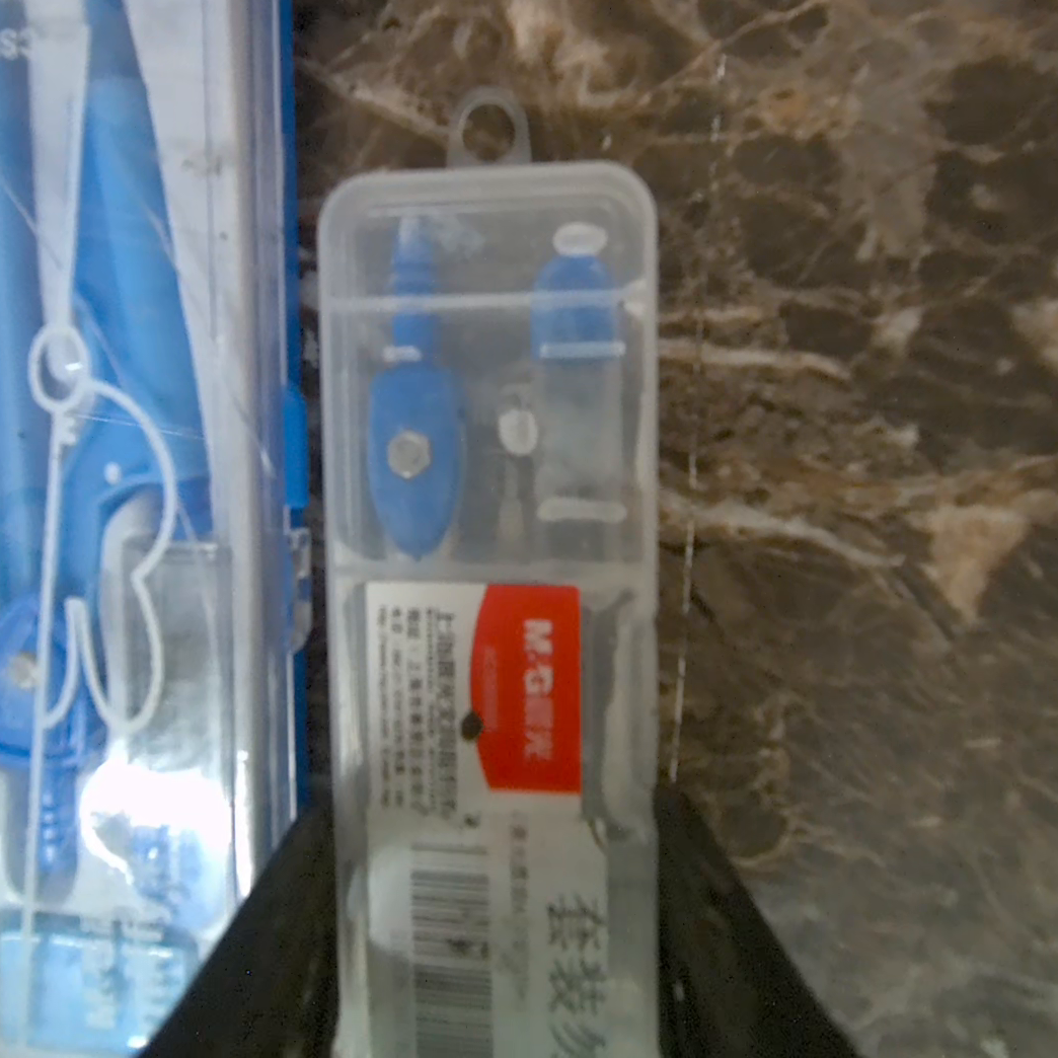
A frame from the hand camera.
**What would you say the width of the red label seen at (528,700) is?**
1.3 cm

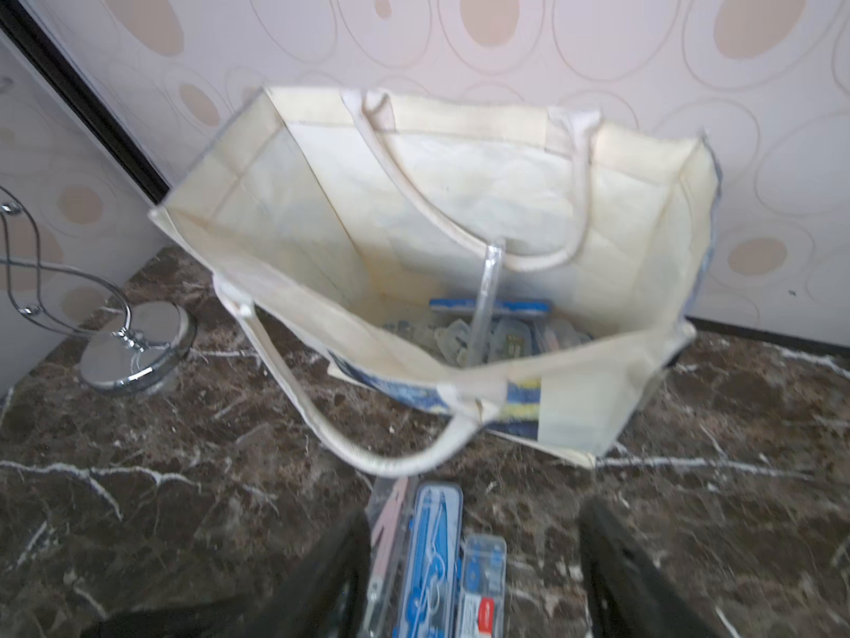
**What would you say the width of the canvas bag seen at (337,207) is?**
27.9 cm

